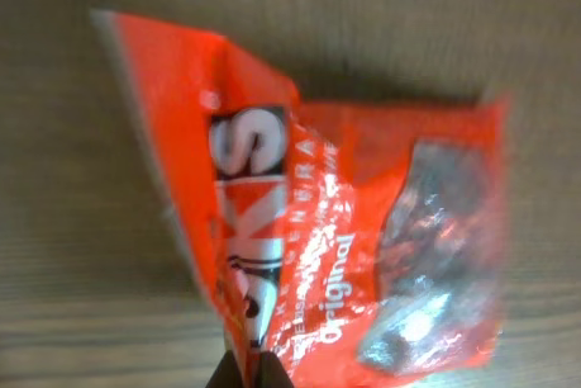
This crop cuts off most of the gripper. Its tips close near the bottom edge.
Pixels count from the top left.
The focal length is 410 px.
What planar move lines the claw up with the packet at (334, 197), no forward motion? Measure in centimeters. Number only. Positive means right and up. +3.0, +1.9
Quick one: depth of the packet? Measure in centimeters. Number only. 14.6
